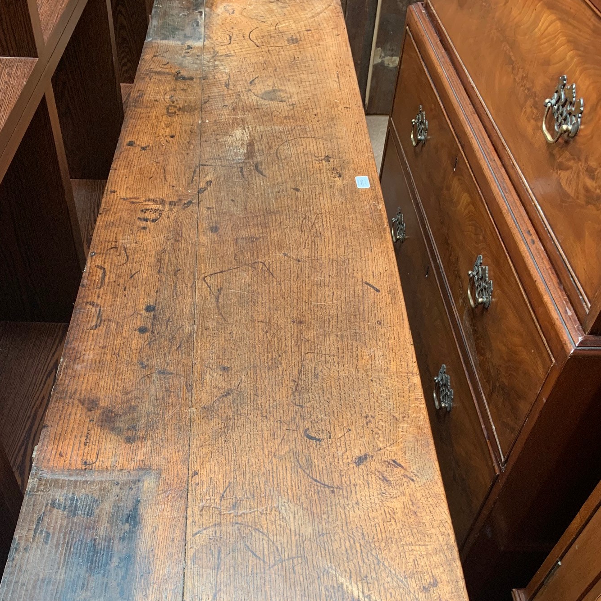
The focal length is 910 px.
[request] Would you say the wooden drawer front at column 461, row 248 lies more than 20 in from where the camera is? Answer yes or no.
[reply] Yes.
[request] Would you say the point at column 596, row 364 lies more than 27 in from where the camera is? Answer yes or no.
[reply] Yes.
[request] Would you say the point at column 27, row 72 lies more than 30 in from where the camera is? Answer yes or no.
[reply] Yes.
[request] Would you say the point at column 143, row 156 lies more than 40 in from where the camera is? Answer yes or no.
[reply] Yes.
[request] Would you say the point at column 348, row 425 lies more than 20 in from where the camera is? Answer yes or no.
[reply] Yes.
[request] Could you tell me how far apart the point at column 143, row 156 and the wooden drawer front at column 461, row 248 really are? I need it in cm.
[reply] About 49.0 cm.
